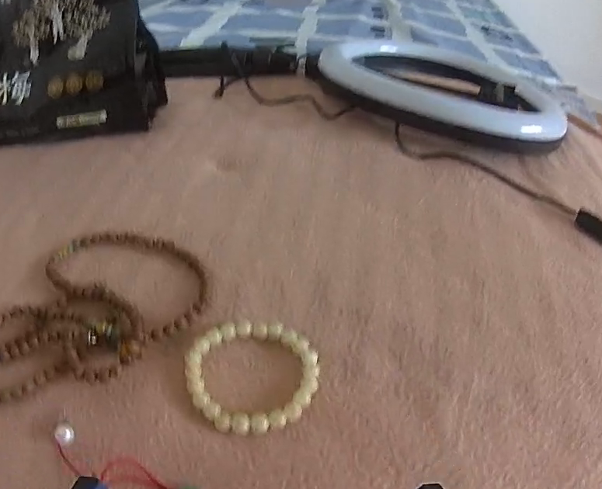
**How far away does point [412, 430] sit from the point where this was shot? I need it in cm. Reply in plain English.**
19.0 cm from the camera.

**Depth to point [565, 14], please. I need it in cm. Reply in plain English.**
Its depth is about 126.8 cm.

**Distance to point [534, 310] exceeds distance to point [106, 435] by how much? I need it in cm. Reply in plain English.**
By about 6.7 cm.

